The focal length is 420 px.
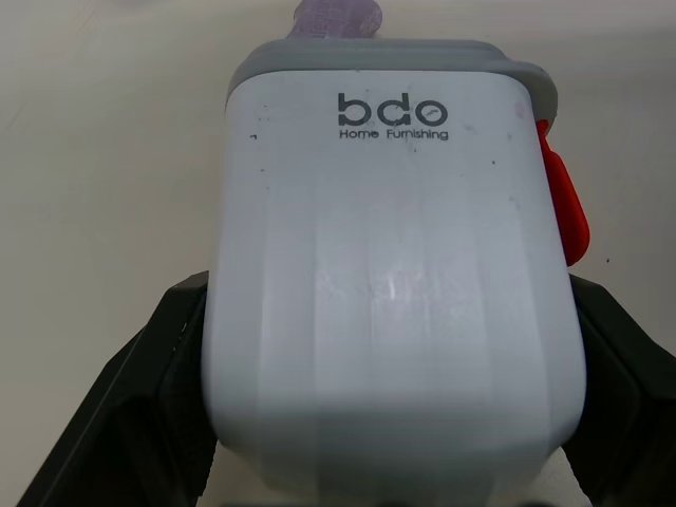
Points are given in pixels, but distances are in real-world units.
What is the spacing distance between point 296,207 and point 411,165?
0.067ft

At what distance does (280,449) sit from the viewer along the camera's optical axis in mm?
59

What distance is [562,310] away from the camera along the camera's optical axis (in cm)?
6.4

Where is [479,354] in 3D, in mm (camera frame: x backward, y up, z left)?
(-59, -15, -20)

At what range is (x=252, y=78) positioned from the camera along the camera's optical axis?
0.078 metres

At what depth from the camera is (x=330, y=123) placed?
0.073 meters

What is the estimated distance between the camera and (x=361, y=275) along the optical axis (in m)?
0.063

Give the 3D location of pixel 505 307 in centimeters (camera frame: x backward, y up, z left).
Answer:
(-6.1, -0.8, -2.5)

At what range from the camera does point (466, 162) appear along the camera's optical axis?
7.0 centimetres

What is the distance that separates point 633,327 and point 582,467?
2.5 cm

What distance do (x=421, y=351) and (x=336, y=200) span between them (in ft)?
0.088

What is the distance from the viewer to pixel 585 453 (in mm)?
66

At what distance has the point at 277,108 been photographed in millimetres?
74

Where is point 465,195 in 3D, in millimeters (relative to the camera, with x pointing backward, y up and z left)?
(-67, 9, -20)

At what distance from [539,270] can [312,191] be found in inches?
1.49

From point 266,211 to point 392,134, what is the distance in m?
0.026

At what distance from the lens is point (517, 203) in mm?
68

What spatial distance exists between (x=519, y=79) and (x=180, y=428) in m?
0.086
